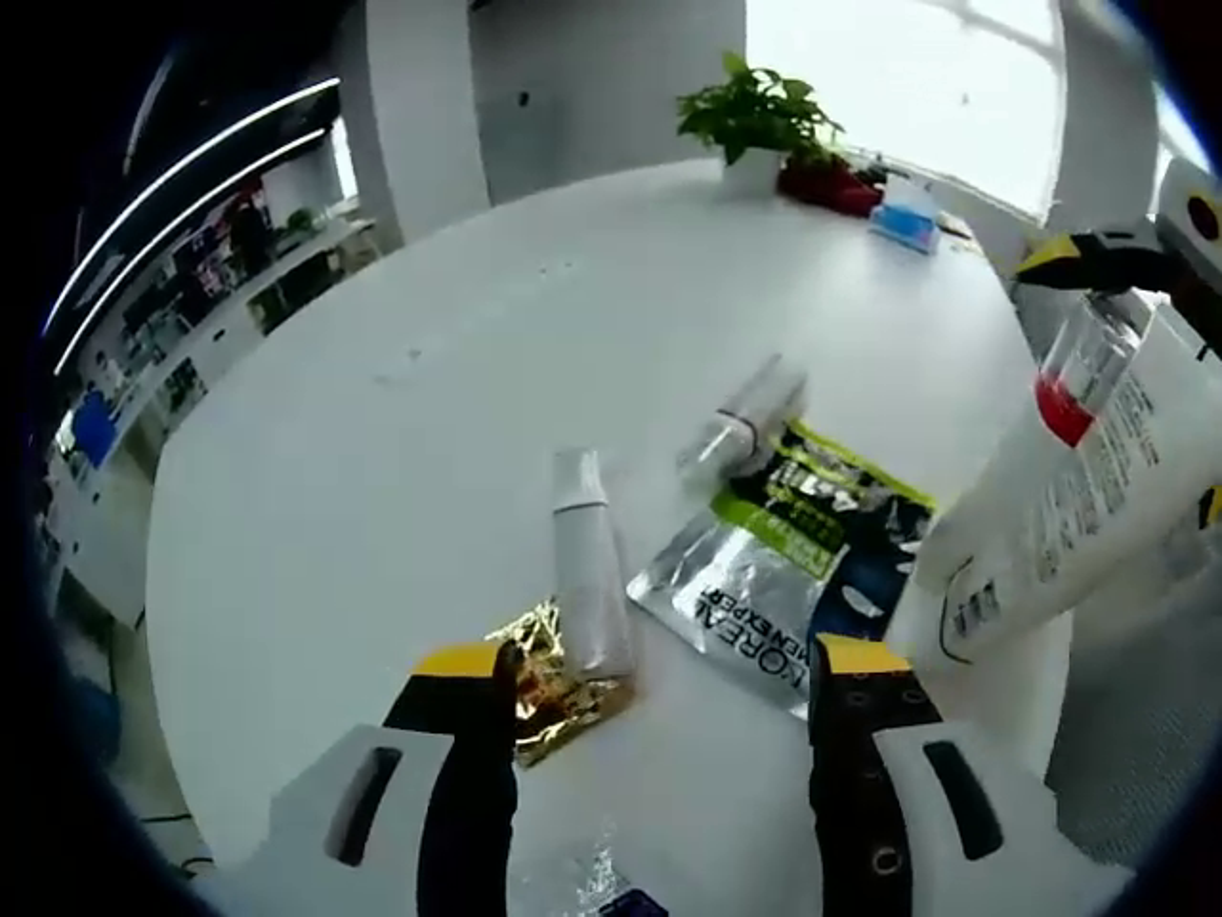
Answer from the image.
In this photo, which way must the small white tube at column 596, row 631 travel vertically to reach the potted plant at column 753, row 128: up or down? up
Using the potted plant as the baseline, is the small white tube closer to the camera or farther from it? closer
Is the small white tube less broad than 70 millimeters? yes
